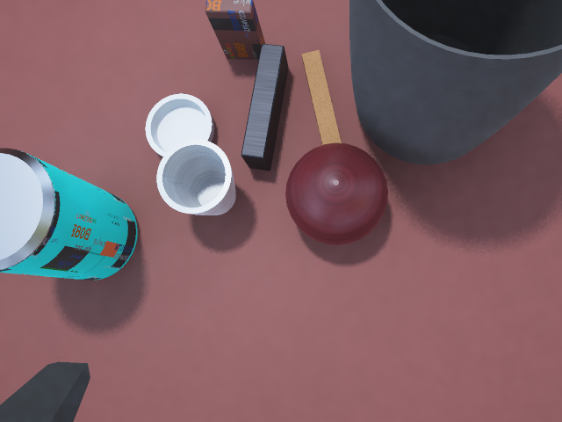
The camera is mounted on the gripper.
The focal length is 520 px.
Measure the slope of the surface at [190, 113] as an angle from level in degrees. 0°
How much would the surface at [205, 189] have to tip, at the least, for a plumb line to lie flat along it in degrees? 90°
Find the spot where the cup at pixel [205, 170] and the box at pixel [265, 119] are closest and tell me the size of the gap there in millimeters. 11 millimetres
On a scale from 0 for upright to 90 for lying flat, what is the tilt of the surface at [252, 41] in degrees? 0°
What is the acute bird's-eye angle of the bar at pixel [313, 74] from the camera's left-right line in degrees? 78°
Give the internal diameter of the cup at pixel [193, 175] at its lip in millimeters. 41 millimetres
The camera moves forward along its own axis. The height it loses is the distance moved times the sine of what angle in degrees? 78°
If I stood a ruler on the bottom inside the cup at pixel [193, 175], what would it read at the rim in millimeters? 54 millimetres
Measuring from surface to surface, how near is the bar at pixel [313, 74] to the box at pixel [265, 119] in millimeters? 12 millimetres
